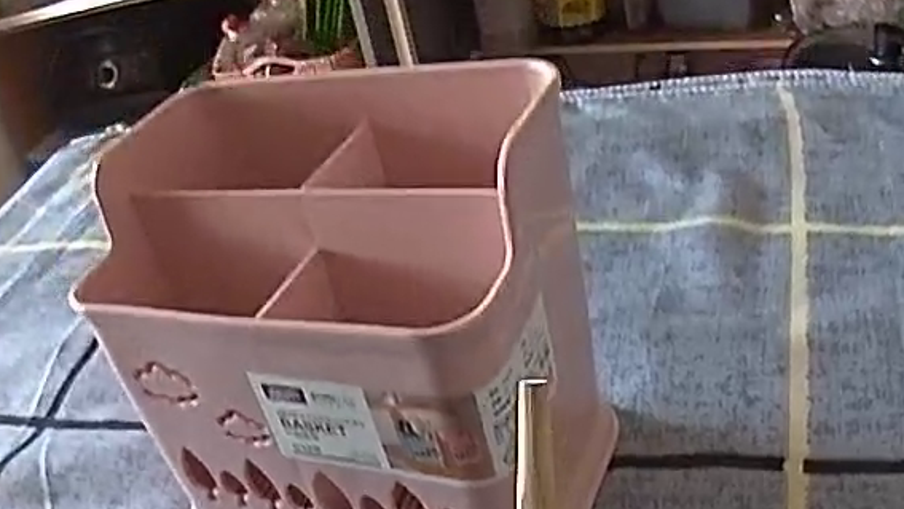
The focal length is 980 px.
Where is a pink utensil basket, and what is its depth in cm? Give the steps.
Position in the image: (335, 278)
Edge pixels: (122, 377), (585, 299)
Span in the image = sqrt((585 - 122)**2 + (377 - 299)**2) = 470 px
Actual span ~ 15.2 cm
Depth = focal length * actual span / span in the image = 980 * 15.2 / 470 = 31.7 cm
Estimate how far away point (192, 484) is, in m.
0.335
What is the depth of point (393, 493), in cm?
29.3
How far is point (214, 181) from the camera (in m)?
0.345
